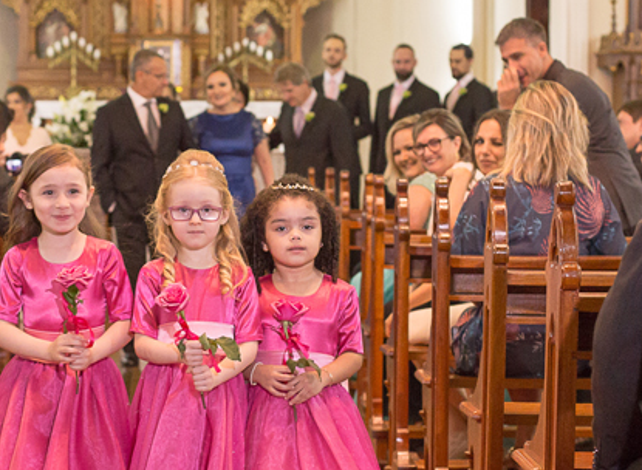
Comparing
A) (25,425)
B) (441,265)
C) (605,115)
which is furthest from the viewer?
(605,115)

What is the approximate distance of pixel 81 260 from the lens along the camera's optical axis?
3.30 m

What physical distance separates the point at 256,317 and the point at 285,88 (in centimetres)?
566

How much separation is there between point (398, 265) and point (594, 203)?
0.66 m

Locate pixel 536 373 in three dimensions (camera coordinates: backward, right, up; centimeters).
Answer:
(-419, 66, -43)

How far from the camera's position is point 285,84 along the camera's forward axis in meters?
8.72

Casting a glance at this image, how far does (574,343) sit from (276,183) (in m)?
0.93

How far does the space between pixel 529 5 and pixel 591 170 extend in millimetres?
7259

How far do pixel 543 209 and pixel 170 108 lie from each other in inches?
150

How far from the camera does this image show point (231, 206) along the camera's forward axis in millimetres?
3247

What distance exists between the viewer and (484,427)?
11.5 feet

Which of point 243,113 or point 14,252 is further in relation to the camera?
point 243,113

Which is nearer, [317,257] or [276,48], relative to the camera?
[317,257]

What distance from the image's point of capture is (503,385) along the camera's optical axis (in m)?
3.51

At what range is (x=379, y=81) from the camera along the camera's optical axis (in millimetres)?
14555

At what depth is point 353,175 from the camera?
877cm

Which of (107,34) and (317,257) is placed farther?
(107,34)

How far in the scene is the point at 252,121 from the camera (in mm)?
7977

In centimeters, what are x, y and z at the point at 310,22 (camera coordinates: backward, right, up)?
(-1491, -13, 234)

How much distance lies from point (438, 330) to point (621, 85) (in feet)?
26.0

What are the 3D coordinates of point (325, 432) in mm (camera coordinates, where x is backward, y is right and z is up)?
(-3192, 11, -473)

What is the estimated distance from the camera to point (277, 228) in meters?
3.29

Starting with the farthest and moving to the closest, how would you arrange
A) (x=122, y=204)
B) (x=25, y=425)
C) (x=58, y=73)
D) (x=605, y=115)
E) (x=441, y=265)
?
(x=58, y=73) → (x=122, y=204) → (x=605, y=115) → (x=441, y=265) → (x=25, y=425)
